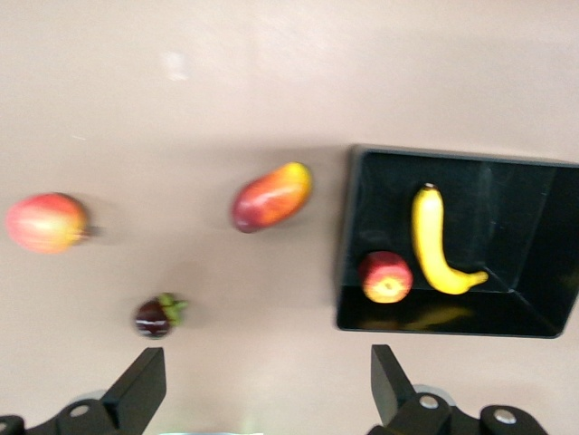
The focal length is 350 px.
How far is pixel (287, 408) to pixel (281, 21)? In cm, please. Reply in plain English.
Somewhere around 63.0 centimetres.
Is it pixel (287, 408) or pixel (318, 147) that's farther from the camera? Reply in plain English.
Pixel (287, 408), by depth.
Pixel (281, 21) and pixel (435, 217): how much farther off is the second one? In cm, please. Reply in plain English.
Approximately 6.3 centimetres.
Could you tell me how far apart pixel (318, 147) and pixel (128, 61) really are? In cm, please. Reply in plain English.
It's about 26.1 centimetres.
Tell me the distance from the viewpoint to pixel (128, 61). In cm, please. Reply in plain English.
I'd estimate 42.7 centimetres.
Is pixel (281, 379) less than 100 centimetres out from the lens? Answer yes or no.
yes
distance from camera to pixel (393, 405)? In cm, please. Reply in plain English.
It's about 11.7 centimetres away.
